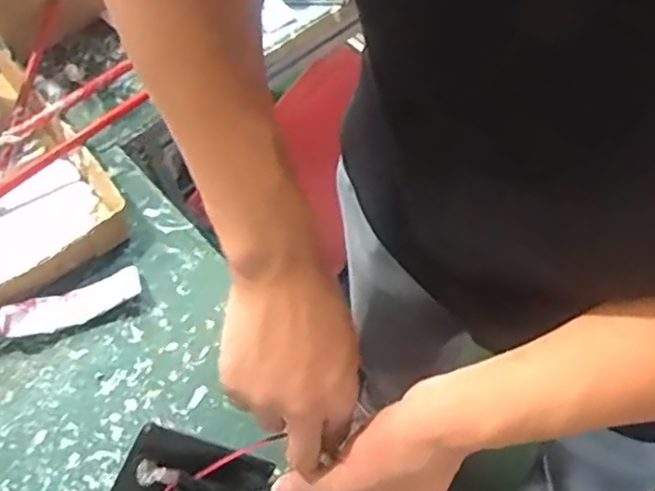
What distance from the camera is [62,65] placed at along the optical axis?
0.712m

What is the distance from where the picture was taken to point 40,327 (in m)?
0.524

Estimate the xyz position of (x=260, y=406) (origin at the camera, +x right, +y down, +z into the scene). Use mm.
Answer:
(-37, 88, 351)

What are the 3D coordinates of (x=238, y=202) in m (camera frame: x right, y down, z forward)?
(-0.047, -0.023, 0.342)

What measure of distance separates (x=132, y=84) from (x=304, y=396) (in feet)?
1.498

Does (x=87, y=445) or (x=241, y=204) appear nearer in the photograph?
(x=241, y=204)

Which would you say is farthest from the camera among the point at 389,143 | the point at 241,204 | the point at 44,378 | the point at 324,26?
the point at 324,26

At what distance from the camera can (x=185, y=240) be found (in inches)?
22.79

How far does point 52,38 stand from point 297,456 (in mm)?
560

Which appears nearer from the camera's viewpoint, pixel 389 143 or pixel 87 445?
pixel 389 143

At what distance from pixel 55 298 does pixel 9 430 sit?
0.110 m

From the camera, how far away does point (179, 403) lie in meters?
0.497

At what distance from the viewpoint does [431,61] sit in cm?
34.2

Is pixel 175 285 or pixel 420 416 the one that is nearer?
pixel 420 416

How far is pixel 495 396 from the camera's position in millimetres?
329

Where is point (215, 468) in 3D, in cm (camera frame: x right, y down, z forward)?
(-6.8, 13.6, 39.3)

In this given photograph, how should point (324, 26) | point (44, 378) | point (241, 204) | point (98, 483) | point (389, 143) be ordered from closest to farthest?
point (241, 204) → point (389, 143) → point (98, 483) → point (44, 378) → point (324, 26)

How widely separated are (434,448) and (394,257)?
0.724ft

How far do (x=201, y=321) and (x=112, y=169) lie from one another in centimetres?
19.7

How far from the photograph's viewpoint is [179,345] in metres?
0.526

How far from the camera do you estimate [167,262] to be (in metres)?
0.565

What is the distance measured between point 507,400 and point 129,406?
304 mm

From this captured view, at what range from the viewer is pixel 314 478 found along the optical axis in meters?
0.379
